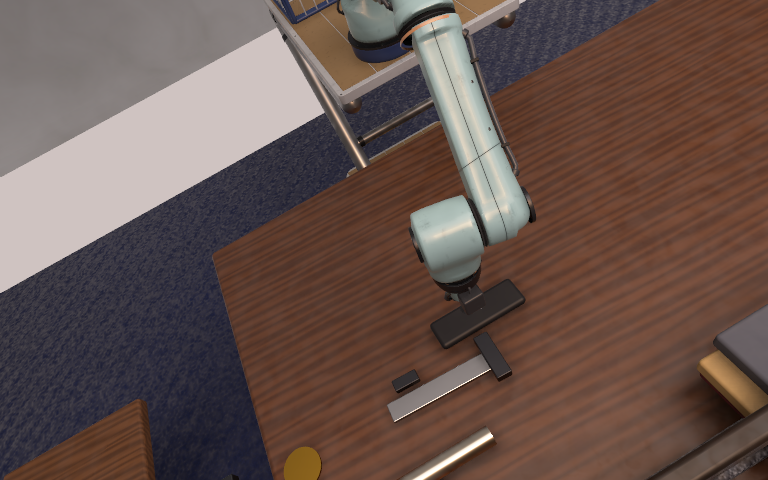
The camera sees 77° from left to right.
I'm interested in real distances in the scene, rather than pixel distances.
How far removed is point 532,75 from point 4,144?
11.700 ft

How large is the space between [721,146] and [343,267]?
32.27 inches

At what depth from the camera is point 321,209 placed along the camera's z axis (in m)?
1.20

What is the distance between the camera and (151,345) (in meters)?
2.08

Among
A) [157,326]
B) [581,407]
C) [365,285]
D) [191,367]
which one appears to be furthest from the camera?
[157,326]

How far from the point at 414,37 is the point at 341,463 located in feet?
2.24

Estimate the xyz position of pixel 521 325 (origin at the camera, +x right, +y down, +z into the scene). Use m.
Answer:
(0.251, 0.156, 0.875)

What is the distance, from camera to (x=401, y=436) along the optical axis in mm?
822

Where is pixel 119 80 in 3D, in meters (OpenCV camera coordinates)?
(-1.809, -1.091, 3.285)

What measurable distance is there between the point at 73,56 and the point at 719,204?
3584 millimetres

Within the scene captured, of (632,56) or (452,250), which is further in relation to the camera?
(632,56)

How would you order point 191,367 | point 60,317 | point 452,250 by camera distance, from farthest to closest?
1. point 60,317
2. point 191,367
3. point 452,250

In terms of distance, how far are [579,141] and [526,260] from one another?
338 mm

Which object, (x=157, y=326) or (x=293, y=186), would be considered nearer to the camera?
(x=157, y=326)

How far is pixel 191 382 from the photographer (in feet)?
6.26

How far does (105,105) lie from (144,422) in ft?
9.25

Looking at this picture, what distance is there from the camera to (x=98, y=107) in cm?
334.2

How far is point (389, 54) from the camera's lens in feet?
3.50

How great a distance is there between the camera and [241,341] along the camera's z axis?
103.5 cm

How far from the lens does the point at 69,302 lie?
2.40 metres

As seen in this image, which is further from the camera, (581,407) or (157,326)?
(157,326)

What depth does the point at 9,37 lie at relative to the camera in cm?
287.9

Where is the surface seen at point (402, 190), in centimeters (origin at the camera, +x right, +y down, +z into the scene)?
(4.5, -11.9, 115.7)
